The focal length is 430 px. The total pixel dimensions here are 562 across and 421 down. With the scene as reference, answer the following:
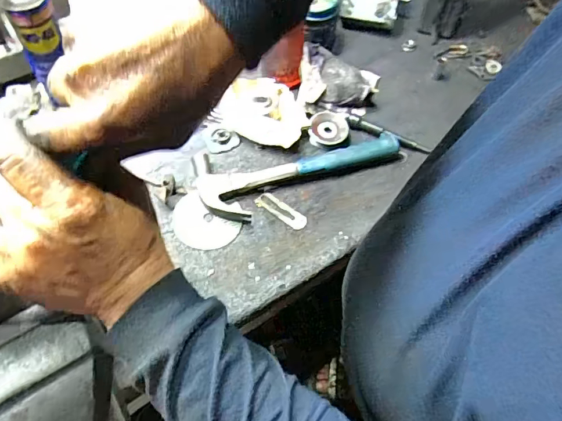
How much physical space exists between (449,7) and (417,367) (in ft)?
2.51

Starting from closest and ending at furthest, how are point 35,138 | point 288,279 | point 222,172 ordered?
1. point 35,138
2. point 288,279
3. point 222,172

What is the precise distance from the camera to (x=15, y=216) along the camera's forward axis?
0.799 feet

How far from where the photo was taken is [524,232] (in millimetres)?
231

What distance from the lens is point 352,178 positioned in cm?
71.0

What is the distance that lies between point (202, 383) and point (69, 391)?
3.65 inches

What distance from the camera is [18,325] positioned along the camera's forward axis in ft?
0.96

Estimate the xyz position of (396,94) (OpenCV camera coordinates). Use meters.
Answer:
(0.213, -0.213, 0.791)

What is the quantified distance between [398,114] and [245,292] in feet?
1.40

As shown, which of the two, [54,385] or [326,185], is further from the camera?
[326,185]

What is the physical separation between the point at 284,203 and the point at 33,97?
46.1 centimetres

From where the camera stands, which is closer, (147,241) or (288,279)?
(147,241)

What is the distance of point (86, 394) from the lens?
289 millimetres

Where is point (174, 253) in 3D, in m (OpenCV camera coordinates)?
(-0.154, 0.062, 0.621)

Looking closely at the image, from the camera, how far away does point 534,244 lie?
222 mm

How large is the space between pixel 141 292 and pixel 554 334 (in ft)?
0.77

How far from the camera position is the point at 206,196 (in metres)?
0.65

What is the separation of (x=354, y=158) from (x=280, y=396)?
486mm

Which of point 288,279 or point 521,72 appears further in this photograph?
point 288,279

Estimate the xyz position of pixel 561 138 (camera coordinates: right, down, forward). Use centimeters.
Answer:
(14.6, -3.7, 22.4)

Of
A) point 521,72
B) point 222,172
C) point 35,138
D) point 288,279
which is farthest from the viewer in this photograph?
point 222,172

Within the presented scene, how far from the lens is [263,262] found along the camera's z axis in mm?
623

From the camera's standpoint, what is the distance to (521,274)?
22.5 cm
